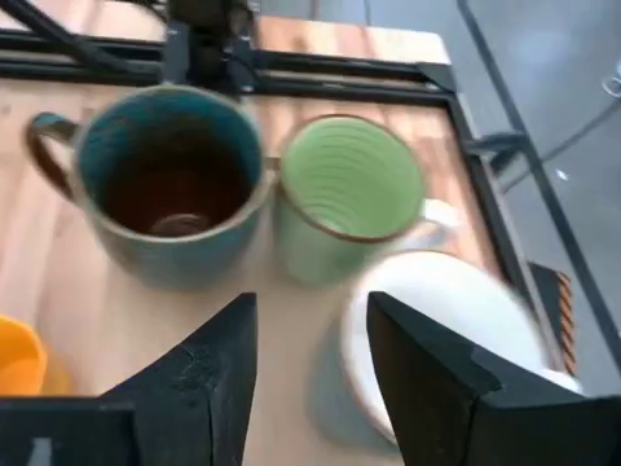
Q: Please determine how far apart the white mug near column 457, row 295 and the surface at column 337, row 117 are. Round it.
A: 5 inches
Q: Please determine how far apart the surface at column 120, row 194 and the surface at column 503, row 249 are. Round it.
A: 19 inches
Q: Please determine how far apart the surface at column 472, row 64 and the surface at column 547, row 264 are. Round it.
A: 49 inches
Q: Please determine how far apart the surface at column 452, row 127 and the surface at column 560, row 295 are. Round it.
A: 51 inches
Q: distance camera the surface at column 547, row 264
Round it.
A: 69 inches
Q: Is the distance from the camera to the white mug near column 457, row 295 greater than the distance to the surface at column 472, row 64? Return a boolean.
A: False
Q: Estimate the distance from the camera to the surface at column 452, row 127. Round it.
A: 26 inches
